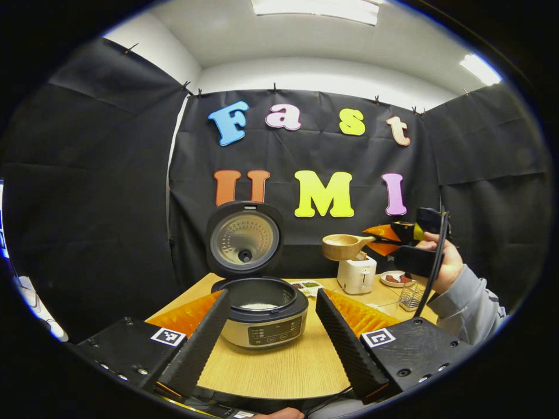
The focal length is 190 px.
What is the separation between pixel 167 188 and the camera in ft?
3.066

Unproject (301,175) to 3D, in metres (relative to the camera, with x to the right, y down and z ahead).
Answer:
(0.121, -0.210, 0.988)

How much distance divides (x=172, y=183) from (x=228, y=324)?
0.920 metres

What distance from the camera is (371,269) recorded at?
608 millimetres

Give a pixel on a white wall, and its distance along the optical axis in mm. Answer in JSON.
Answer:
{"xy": [317, 78], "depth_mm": 1066}

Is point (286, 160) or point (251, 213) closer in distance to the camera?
point (251, 213)

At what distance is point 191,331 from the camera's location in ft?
0.236

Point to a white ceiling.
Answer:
[282, 29]

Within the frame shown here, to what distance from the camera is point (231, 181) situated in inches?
38.10

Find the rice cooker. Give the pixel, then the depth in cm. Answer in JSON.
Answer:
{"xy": [264, 311], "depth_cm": 32.4}

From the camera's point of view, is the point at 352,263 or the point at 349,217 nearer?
the point at 352,263

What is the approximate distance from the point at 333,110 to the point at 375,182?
599 mm

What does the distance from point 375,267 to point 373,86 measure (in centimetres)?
159.3

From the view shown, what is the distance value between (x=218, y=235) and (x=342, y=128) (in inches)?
40.05

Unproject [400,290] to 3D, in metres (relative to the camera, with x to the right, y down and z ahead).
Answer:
(0.513, 0.388, 0.597)

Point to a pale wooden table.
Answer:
[282, 366]

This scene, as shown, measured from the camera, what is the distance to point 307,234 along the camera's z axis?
0.967 meters

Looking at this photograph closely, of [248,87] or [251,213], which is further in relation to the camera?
[248,87]

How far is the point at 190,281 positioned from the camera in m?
0.919

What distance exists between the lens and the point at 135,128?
63.2 centimetres

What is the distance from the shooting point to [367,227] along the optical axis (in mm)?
971
